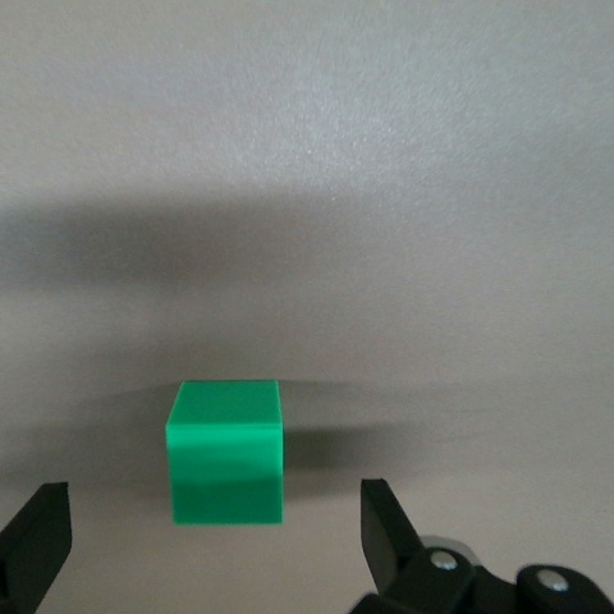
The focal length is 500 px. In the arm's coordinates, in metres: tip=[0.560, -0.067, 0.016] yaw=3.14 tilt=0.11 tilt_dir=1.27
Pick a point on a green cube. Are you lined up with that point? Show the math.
Green cube: at (227, 470)
Spot straight below the gripper: (216, 489)
Offset right in the picture ≈ 0.005 m
Offset up in the picture ≈ 0.014 m
Picture right, in the arm's axes = (cos(yaw), sin(yaw)) = (cos(3.14), sin(3.14)) = (-1.000, 0.002)
Picture up, in the arm's axes = (-sin(yaw), cos(yaw)) = (-0.002, -1.000)
Move = offset right * picture right + offset up * picture up = 0.005 * (-1.000, 0.002) + 0.014 * (-0.002, -1.000) = (-0.005, -0.014) m
New position = tip + move = (0.560, -0.067) + (-0.005, -0.014) = (0.555, -0.081) m
Distance to move = sqrt((-0.005)^2 + (-0.014)^2) = 0.015 m
Lined up (within 0.02 m)? 0.015 < 0.02, so yes
